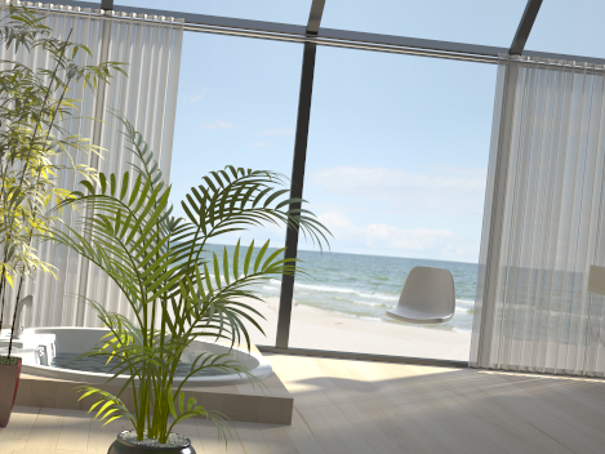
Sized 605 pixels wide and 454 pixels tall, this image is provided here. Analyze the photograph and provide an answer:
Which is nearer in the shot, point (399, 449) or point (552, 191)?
point (399, 449)

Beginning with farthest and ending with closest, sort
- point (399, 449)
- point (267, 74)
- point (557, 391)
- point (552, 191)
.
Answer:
point (267, 74) > point (552, 191) > point (557, 391) > point (399, 449)

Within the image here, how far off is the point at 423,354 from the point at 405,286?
10.7m

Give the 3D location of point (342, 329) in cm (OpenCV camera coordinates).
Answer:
(62, 160, 1795)

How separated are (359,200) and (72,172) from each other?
1097 cm

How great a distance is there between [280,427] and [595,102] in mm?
3619

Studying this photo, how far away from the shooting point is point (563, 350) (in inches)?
303

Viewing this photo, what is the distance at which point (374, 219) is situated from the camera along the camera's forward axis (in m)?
17.9

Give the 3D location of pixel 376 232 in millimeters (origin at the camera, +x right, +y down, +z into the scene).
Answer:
(1142, 87, 17901)

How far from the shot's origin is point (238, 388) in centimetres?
542

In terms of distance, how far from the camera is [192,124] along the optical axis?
57.7 feet

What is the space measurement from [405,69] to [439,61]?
529mm

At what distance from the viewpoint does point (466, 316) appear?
58.6 ft

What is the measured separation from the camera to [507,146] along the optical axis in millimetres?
7570

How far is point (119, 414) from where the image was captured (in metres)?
3.65

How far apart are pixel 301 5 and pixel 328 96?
1.47 metres

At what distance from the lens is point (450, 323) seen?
17886mm

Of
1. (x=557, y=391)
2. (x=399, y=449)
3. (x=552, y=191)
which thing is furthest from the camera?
(x=552, y=191)

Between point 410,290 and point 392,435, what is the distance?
2109mm

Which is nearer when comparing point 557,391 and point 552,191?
point 557,391

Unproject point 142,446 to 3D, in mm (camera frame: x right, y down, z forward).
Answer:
(-512, 702, 3646)

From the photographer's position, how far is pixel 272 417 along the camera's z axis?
5313 millimetres

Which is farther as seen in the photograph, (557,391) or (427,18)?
(427,18)
